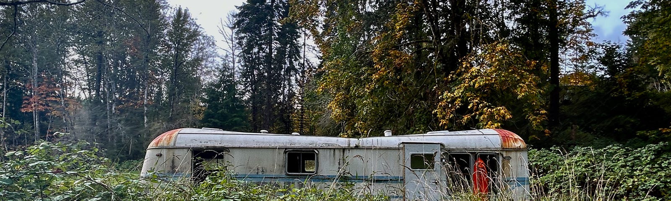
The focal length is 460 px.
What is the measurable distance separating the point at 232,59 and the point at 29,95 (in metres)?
12.0

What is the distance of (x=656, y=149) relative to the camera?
36.2ft

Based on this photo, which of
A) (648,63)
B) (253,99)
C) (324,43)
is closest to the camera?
(648,63)

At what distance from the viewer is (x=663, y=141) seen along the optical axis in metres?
14.1

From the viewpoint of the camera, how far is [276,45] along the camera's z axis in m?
27.7

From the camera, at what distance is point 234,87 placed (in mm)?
26984

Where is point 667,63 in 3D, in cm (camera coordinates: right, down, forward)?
(942, -106, 1310)

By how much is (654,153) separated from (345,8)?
9.95 meters

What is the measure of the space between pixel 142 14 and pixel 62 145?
83.9 ft

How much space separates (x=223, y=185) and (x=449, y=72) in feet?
34.7

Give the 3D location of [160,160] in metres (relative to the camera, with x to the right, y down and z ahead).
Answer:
(-3.40, 1.16, 8.98)

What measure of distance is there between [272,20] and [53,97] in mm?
13814

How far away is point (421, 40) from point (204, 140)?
780 cm

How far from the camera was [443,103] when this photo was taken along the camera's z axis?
12.1 metres

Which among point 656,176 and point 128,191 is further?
point 656,176

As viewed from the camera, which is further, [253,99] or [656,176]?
[253,99]

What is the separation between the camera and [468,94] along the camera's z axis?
453 inches

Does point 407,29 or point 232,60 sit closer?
point 407,29

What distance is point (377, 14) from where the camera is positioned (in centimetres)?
1628

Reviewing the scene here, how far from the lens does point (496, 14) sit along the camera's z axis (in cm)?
1442

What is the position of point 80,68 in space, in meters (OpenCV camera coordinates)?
(-16.00, -2.04, 28.98)

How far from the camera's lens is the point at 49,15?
26781 millimetres

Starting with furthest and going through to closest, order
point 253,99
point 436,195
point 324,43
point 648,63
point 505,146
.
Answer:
point 253,99, point 324,43, point 648,63, point 505,146, point 436,195
